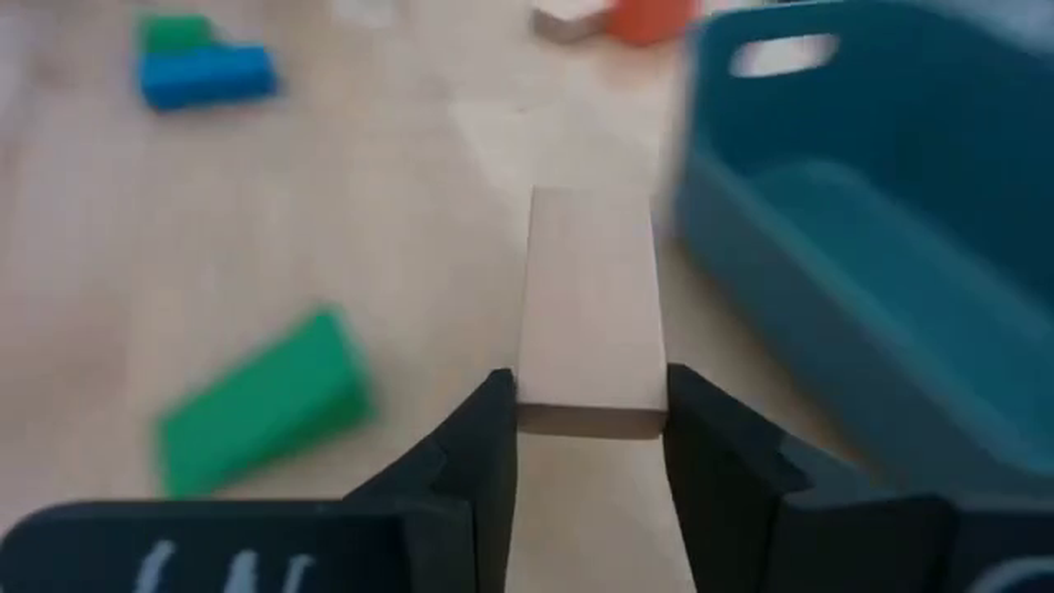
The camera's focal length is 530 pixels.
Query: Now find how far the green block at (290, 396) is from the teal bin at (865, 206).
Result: Approximately 257 mm.
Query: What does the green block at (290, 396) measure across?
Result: Approximately 29 mm.
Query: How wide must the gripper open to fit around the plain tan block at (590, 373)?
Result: Approximately 27 mm.
